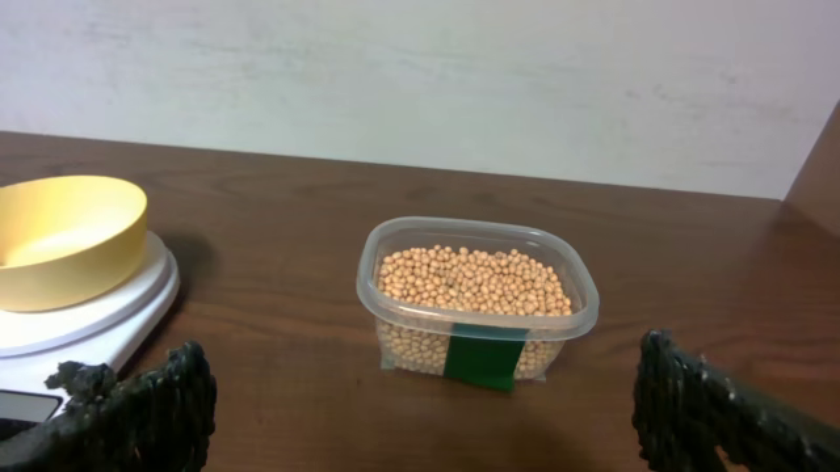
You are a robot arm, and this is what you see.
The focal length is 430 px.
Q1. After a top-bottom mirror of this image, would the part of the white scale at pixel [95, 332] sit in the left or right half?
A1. Left

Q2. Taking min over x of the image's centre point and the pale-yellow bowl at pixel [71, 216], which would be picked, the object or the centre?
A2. The object

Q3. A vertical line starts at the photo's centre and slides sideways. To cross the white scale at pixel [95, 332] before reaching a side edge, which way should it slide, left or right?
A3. Left

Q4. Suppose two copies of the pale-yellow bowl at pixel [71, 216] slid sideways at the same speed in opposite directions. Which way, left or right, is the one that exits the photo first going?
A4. Left

